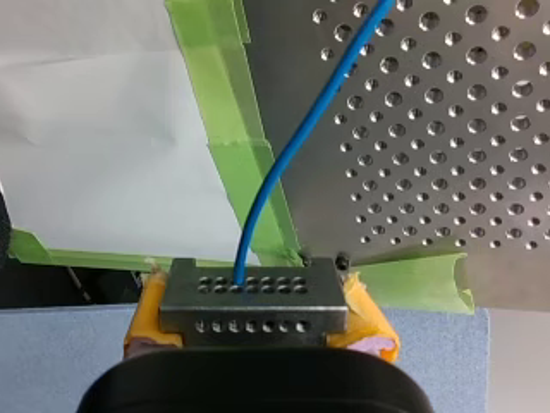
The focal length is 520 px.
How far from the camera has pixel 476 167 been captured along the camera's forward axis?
0.297m

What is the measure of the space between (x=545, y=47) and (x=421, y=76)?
5.4cm

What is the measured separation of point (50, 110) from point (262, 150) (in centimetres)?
16.9

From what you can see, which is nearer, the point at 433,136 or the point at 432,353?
the point at 433,136

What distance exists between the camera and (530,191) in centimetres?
29.9

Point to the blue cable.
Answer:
(306,129)

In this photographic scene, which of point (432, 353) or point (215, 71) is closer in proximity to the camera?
point (215, 71)

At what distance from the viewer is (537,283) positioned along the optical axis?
1.141ft

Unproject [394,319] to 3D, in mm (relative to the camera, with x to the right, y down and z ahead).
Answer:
(96, 91, 422)

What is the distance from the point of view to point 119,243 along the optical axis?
1.537 ft

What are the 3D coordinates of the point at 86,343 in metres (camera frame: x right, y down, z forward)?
(-0.184, 0.133, 0.493)

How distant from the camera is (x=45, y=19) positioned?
0.317 meters

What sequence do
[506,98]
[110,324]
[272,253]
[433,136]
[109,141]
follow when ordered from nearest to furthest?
[506,98] → [433,136] → [109,141] → [272,253] → [110,324]

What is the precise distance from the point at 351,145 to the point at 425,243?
92 millimetres

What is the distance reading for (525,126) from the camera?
27.5 centimetres

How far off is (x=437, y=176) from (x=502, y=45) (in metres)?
0.084

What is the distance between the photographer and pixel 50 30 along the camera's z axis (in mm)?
322

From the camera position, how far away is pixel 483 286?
36.4cm
